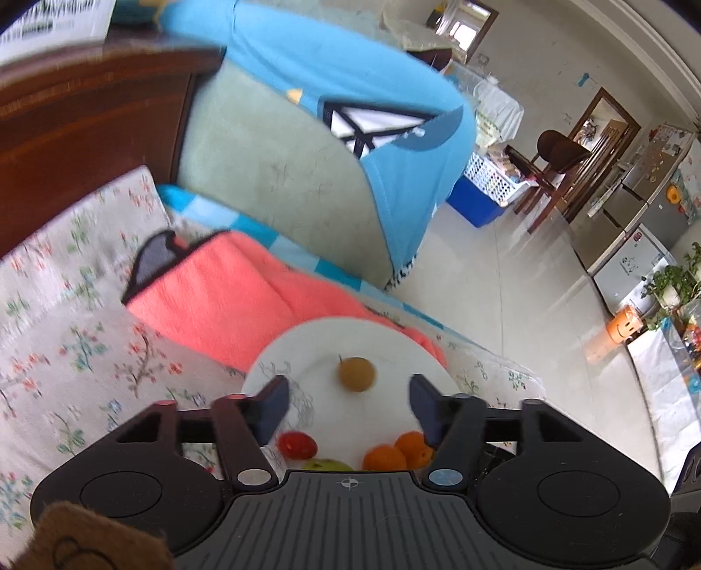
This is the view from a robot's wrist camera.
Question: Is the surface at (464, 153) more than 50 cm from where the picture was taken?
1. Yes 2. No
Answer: 2

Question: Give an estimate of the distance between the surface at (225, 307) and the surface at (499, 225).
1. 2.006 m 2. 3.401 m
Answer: 1

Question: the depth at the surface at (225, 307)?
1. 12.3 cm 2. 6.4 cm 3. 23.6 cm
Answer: 3

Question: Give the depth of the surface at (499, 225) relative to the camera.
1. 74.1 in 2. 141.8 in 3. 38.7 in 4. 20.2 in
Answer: 1

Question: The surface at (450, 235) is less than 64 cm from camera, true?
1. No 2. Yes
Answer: 1

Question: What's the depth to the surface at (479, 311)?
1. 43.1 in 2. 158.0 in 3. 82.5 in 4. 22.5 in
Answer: 1

